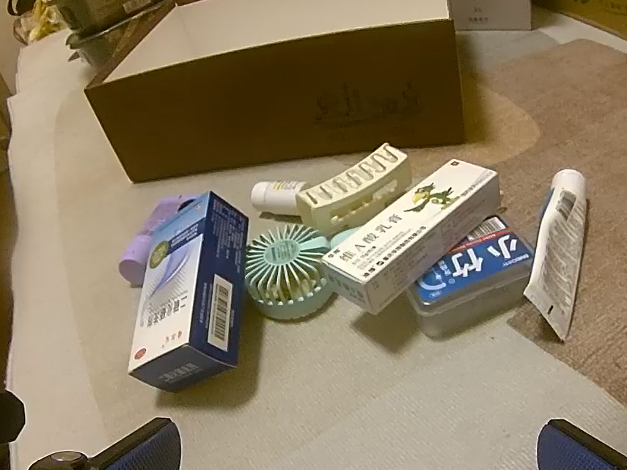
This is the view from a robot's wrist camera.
- Along the horizontal axis of the image, is the white ointment carton at (412, 244) left or right of the mint handheld fan at (287, 266)?
= right
- In the frame, is the mint handheld fan at (287, 266) to the right or to the left of the white tube at (559, 248)?
= left
- Quick one: in the image, is the mint handheld fan at (287, 266) right of the blue-lidded case at (471, 281) or left of it?
= left
